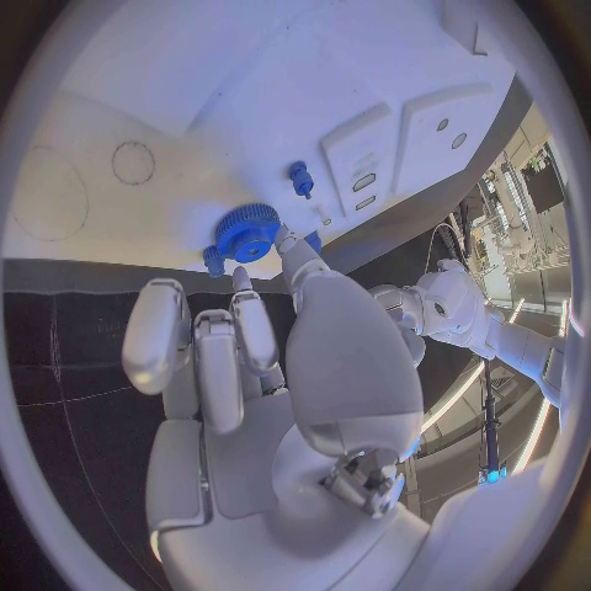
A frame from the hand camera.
Judge whether pixel x=347, y=127 lies more than 7.3 inches away from the camera. -> no
Which has more distance from the camera: pixel x=371, y=241 or pixel x=321, y=232? Tell me briefly. -> Farther: pixel x=371, y=241
Estimate how far from the lens pixel x=234, y=155 is. In inches, please. Answer in a sentence. -> Its depth is about 3.1 inches.
At what distance from the camera does pixel x=288, y=221 appear? In inches, please. Answer in a sentence. -> That's 6.4 inches.
pixel x=333, y=249 further than 28 inches from cam -> no
